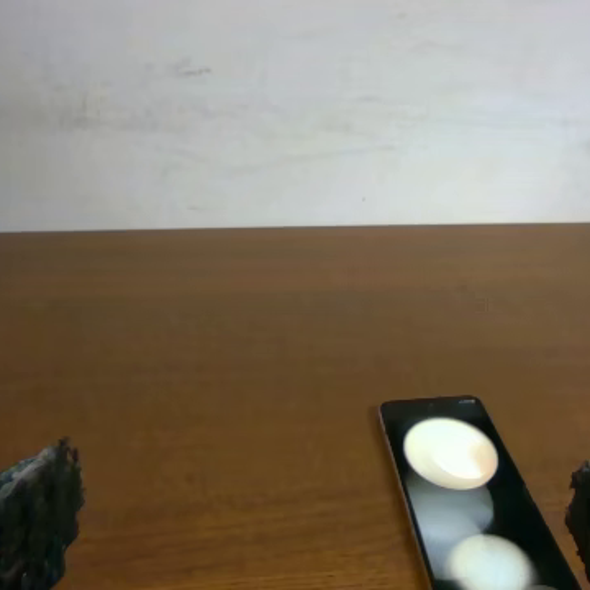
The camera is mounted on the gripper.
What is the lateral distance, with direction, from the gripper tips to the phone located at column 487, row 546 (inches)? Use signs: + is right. 3.1
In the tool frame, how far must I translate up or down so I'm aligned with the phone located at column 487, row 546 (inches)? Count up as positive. -6.4
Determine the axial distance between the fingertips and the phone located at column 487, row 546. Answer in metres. 0.117
